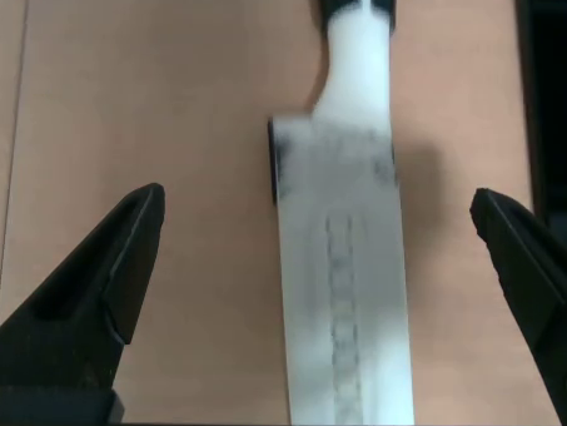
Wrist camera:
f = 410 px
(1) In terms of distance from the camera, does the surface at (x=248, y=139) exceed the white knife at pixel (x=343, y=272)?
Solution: yes
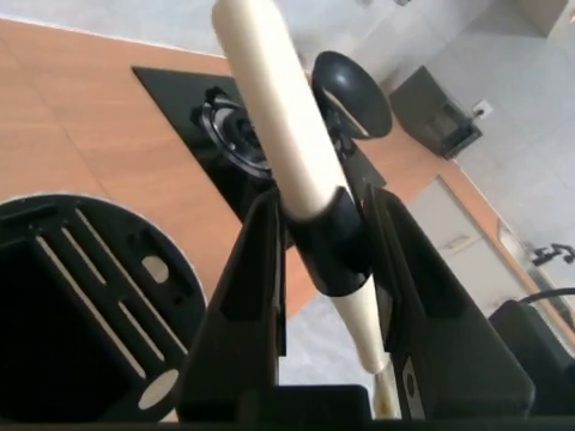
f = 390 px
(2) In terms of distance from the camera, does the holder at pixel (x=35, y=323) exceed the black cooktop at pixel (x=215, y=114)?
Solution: no
